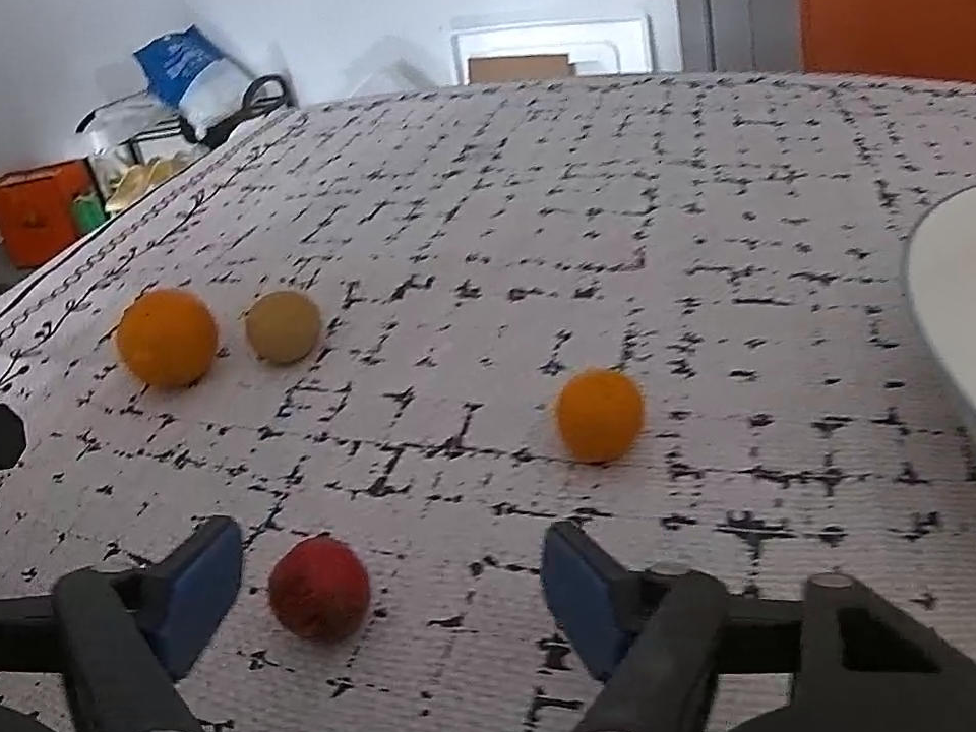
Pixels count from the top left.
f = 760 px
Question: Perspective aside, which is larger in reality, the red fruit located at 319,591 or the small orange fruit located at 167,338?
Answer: The small orange fruit.

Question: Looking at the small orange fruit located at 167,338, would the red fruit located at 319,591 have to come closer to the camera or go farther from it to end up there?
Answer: Farther.

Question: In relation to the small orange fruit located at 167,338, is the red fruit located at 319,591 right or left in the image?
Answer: Right.

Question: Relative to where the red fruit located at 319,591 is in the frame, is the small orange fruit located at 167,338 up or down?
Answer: Up.

